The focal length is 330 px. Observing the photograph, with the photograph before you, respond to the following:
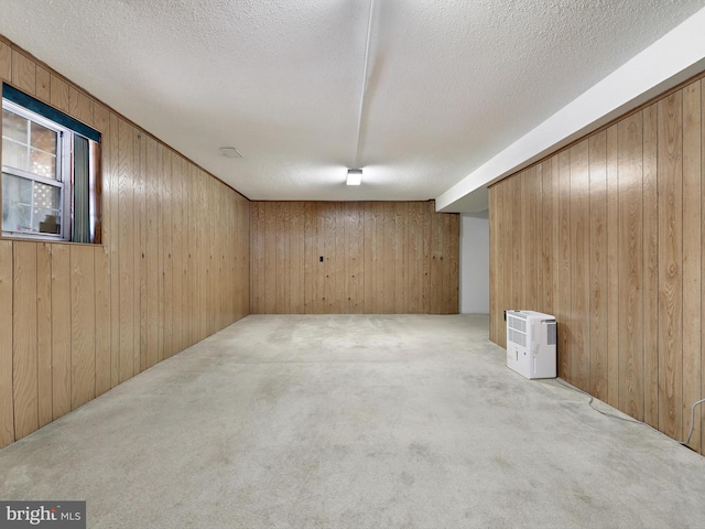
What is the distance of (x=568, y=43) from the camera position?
77.0 inches

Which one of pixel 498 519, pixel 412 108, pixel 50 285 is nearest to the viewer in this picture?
pixel 498 519

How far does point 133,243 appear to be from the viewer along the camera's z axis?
10.5ft

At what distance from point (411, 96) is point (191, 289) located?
3.58 meters

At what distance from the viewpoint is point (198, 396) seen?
2.74 metres

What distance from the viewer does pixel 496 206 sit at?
4.52 meters

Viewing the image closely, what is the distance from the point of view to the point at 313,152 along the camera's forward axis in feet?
12.9

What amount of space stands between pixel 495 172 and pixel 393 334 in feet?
8.74

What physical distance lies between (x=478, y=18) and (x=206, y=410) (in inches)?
119

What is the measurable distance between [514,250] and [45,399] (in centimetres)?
453

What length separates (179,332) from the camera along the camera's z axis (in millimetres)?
4059

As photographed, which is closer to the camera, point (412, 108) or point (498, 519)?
point (498, 519)

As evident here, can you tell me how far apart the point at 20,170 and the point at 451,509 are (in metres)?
3.23

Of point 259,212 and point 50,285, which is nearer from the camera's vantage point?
point 50,285

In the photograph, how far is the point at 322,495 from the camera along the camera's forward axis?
159 centimetres

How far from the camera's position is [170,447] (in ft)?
6.47

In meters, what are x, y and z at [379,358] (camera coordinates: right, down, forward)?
(0.31, 1.07, 3.80)

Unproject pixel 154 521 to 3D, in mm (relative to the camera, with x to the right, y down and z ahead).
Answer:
(-838, 1090, 1417)

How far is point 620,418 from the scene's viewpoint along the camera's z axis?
2355 millimetres

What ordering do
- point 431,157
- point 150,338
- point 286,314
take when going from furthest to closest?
point 286,314 → point 431,157 → point 150,338

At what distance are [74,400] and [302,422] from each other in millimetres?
1720

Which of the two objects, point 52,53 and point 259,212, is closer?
point 52,53

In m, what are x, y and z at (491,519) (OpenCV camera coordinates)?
(0.60, 1.10, 1.44)
